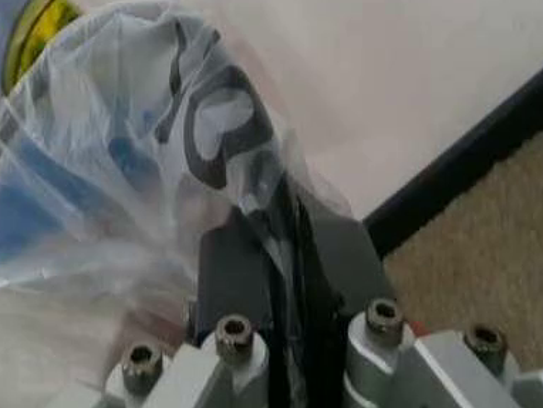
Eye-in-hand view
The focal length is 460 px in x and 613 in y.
> Give me the direct distance from the surface at 312,135 to the surface at 442,6. Answer in inches.
5.6
> Give me the direct distance from the surface at 529,205 to the surface at 519,206. Answer in inches.
0.3
> Give me the direct distance from the surface at 24,50 to the surface at 455,201. Answer in inches.
17.3
> How far back from the lens is the surface at 400,104 (inches)?
18.3
> Is the distance from the camera to the surface at 24,50 greater than the distance to the surface at 529,205? (yes/no)
no
